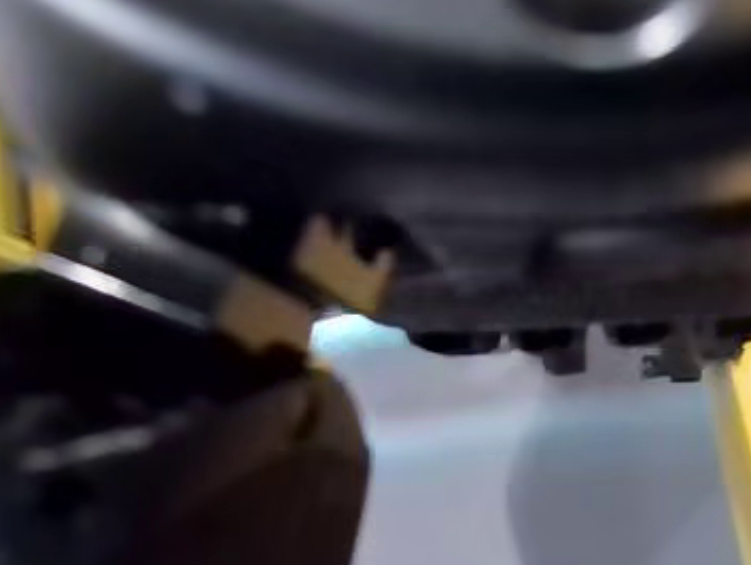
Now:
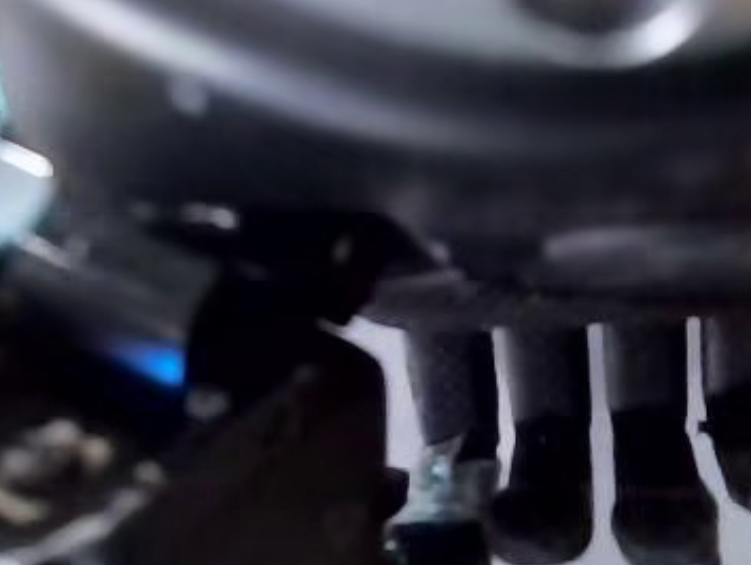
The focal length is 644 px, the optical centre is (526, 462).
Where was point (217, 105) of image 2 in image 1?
on the gripper
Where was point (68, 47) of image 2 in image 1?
on the gripper
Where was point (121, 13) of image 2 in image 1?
on the gripper
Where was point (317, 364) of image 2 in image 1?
on the gripper
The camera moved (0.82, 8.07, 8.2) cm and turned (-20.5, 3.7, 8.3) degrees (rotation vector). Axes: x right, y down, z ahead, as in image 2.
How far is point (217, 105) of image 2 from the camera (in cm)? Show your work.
Match in image 1: it moves with the camera, so can't triangulate
Depth by eye ≈ 4.6 cm
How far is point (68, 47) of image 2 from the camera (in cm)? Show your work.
Match in image 1: it moves with the camera, so can't triangulate
Depth by eye ≈ 4.5 cm
